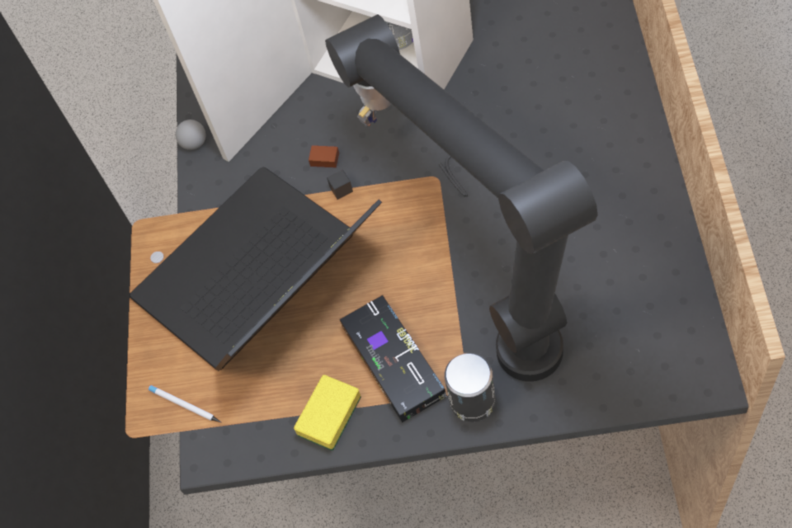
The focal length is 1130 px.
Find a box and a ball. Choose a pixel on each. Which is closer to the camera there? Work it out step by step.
Box: at (393, 358), depth ≈ 185.3 cm
Ball: at (190, 134), depth ≈ 211.5 cm
Depths: 185.3 < 211.5
Answer: box
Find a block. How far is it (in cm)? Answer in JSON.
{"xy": [323, 156], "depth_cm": 208.8}
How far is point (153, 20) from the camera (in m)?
3.585
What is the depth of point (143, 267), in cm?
204.1
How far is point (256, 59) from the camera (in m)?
2.046
